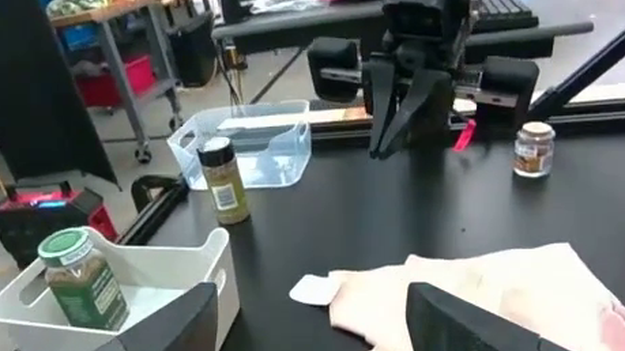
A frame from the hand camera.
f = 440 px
Drawing a vertical line through the green-lidded jar seen at <81, 279>, how many of the dark-lidded spice jar seen at <217, 155> and the green-lidded jar seen at <81, 279> lie strictly to its right in the picture: one or none? Answer: one
Suppose a robot labels objects in order along a horizontal pass, and the dark-lidded spice jar seen at <217, 155> gets a later label than the green-lidded jar seen at <81, 279>. Did it start at the right or left? Answer: left
Treating the picture as a map oriented with south at the top, which is further south: the dark-lidded spice jar seen at <217, 155> or the green-lidded jar seen at <81, 279>? Answer: the dark-lidded spice jar
